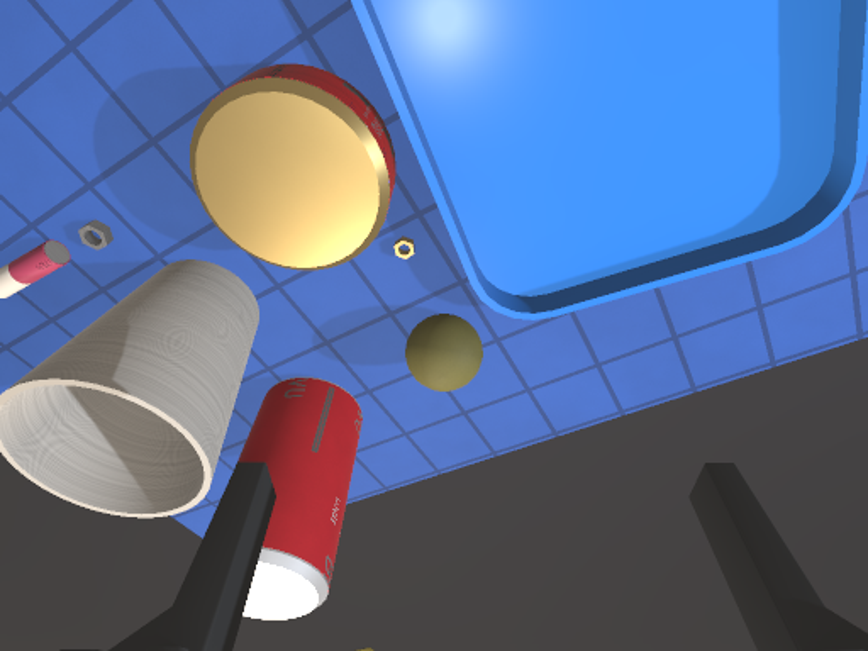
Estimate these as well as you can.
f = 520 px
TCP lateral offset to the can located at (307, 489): left by 0.077 m
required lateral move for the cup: left
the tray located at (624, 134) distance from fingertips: 0.180 m
